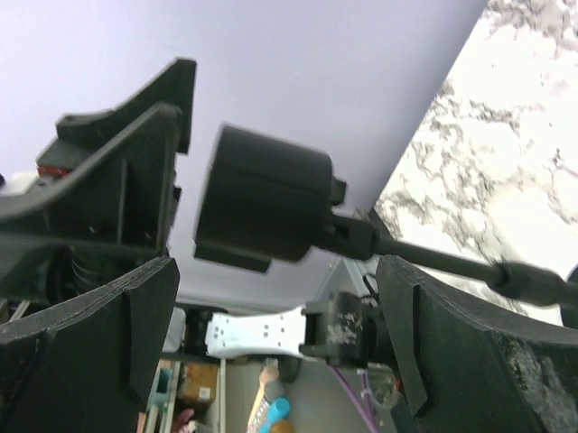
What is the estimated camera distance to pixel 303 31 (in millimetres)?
524

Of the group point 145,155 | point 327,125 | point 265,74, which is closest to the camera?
point 145,155

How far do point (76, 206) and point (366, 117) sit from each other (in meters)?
0.51

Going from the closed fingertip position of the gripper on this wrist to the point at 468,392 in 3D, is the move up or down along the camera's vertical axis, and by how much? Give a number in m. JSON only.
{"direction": "down", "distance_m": 0.018}

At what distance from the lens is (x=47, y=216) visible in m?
0.19

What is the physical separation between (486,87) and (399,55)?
156mm

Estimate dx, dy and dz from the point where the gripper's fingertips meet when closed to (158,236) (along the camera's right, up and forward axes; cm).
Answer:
(-7.2, 0.9, 5.9)

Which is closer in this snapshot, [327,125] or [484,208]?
[484,208]

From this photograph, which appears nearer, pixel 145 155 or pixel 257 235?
pixel 257 235

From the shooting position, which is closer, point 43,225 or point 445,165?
point 43,225

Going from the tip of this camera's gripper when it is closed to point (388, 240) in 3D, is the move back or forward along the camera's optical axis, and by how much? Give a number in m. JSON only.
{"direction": "forward", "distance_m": 0.037}

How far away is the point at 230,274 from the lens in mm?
760

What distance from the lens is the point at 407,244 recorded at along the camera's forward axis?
191 mm

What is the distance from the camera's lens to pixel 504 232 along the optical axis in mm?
384

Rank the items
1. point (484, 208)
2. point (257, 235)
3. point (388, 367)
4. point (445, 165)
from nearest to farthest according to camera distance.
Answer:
point (257, 235)
point (484, 208)
point (388, 367)
point (445, 165)

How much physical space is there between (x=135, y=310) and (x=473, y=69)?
542 millimetres

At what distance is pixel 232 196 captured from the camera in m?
0.12

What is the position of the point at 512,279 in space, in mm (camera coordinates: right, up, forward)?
(130, -36, 207)

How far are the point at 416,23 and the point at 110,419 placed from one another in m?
0.62

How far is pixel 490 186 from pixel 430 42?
0.28 metres

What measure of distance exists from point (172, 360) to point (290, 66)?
1.605 feet

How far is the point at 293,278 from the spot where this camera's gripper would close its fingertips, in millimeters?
647

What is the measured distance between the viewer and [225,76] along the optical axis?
21.39 inches

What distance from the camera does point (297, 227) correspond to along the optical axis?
0.12 meters

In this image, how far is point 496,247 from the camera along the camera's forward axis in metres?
0.39

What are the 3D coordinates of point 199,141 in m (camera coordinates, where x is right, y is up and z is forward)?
(-0.155, 0.130, 0.594)

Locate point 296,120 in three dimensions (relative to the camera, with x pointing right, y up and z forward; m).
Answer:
(0.009, 0.164, 0.594)
